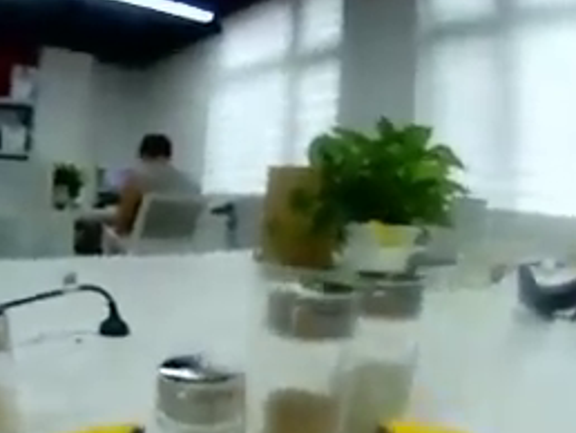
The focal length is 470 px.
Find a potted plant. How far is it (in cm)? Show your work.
Location: (391, 186)
Opposite edges: (330, 234), (433, 131)
Size in pixels = √((433 - 330)² + (234 - 131)²) = 146 px
Real size ≈ 33.0 cm
Distance = focal length × real size / size in pixels = 470 × 33.0 / 146 = 106.2 cm
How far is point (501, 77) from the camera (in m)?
2.342
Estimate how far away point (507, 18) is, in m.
2.273
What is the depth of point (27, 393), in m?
0.340
